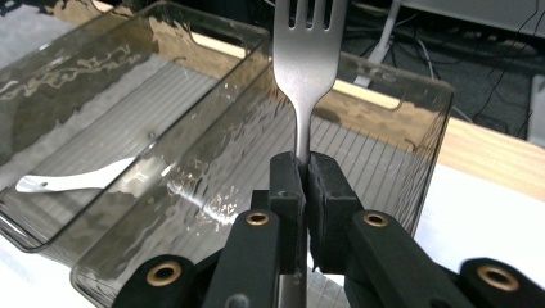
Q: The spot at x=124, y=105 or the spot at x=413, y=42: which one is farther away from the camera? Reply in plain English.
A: My answer is the spot at x=413, y=42.
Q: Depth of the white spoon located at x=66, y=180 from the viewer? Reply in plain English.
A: It's about 0.260 m away.
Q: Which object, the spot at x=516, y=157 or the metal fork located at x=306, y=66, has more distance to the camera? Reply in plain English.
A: The spot at x=516, y=157, I'd say.
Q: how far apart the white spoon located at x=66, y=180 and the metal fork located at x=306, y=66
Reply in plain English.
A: It's about 0.275 m.
